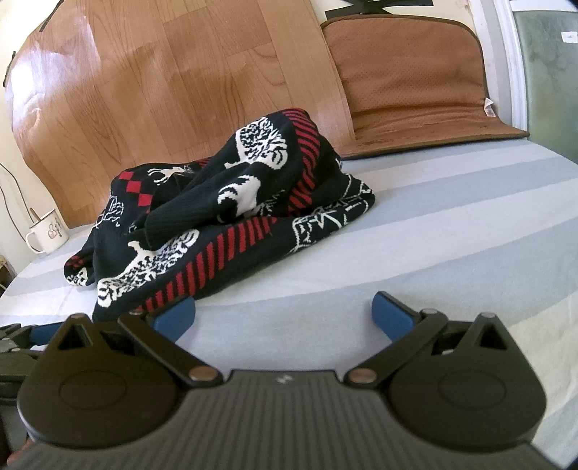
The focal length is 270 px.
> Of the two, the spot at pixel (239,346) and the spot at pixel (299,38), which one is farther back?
spot at pixel (299,38)
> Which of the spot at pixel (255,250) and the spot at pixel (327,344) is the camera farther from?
spot at pixel (255,250)
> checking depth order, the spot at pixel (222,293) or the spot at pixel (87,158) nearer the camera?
spot at pixel (222,293)
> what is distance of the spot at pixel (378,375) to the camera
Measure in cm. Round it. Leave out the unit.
6
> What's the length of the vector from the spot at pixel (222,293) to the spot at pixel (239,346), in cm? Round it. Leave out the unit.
7
